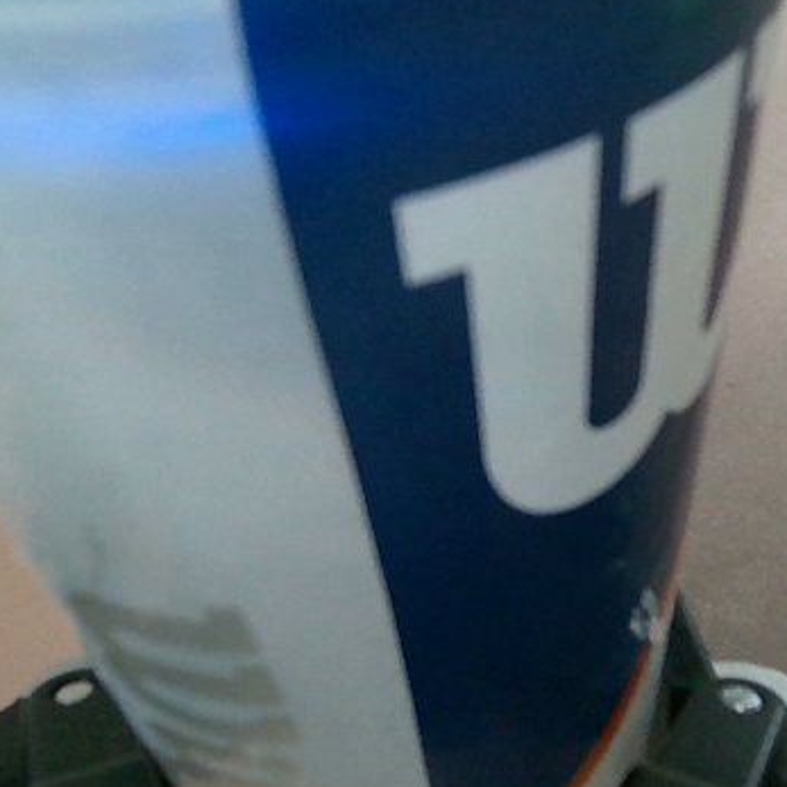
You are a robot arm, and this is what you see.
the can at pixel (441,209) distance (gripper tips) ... 12cm.
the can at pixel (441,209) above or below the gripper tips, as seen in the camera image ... Above.
